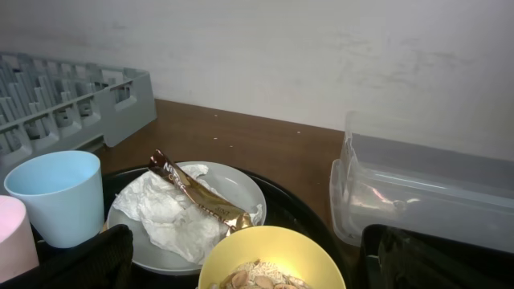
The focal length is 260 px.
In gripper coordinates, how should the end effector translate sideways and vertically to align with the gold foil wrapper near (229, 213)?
Left by 3.1 centimeters, down by 13.0 centimeters.
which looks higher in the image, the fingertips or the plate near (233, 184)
The plate near (233, 184).
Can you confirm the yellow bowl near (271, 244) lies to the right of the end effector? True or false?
True.
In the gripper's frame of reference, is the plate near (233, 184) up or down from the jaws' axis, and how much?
Down by 14.2 centimeters.
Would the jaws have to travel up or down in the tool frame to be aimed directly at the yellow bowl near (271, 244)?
Down.
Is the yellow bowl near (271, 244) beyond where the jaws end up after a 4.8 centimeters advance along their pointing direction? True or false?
True.
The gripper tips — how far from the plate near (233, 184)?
29.2 centimeters.
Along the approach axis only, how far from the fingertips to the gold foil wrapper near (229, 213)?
17.1 centimeters.
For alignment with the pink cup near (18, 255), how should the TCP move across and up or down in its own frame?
Left by 18.7 centimeters, down by 9.4 centimeters.
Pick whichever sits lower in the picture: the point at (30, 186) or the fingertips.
The fingertips.
